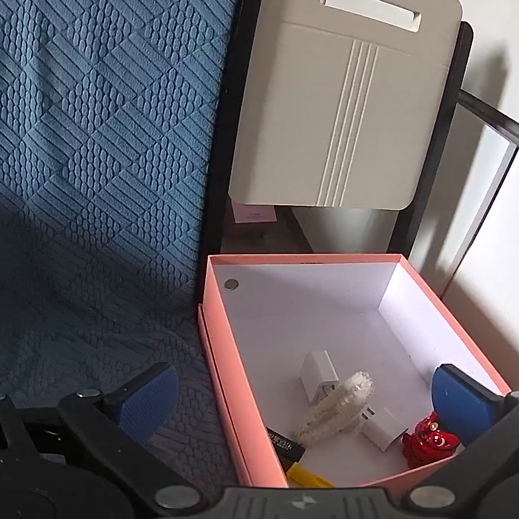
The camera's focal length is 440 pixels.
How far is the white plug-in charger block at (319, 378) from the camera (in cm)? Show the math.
True size ≈ 5.7 cm
Edges: (309, 352), (326, 395)
Size in pixels = sqrt((326 - 309)^2 + (395 - 352)^2) = 46 px
Depth = focal length * true size / size in pixels = 440 * 5.7 / 46 = 54.5 cm
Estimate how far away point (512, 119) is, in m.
0.62
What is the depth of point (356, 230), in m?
1.10
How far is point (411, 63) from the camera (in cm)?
52.3
